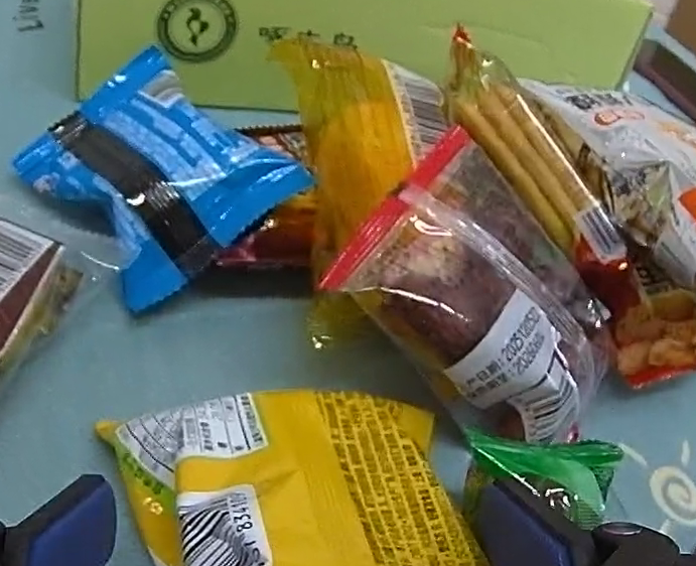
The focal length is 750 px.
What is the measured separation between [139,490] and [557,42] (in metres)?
0.298

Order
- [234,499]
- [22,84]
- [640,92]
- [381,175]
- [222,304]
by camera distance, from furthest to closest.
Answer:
[640,92]
[22,84]
[222,304]
[381,175]
[234,499]

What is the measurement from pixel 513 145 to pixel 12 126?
0.206 meters

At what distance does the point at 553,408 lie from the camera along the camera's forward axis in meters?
0.201

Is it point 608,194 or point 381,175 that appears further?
point 608,194

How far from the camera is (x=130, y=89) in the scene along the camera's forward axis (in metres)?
0.268

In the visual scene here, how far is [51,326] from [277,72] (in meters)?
0.176

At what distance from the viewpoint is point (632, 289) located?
267mm

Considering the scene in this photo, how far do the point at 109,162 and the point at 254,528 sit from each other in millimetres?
144

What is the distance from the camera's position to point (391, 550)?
146 mm

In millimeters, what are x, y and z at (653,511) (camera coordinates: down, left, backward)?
(73, -100, -222)

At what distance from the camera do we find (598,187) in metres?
0.251

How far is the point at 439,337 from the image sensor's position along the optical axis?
7.68 inches

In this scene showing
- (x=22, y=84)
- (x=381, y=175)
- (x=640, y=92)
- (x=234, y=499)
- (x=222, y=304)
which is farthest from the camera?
(x=640, y=92)

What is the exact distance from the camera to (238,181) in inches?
9.44

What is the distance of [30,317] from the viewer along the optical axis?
19.1 centimetres

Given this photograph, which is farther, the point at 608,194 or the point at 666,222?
the point at 608,194

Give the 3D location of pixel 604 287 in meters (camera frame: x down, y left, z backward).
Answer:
(0.001, -0.093, -0.262)

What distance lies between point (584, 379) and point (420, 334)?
0.057m

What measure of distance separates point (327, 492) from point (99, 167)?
0.468 feet

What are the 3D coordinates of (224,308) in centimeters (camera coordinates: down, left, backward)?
(0.8, 4.1, -24.5)

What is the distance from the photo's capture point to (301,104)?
0.249 m
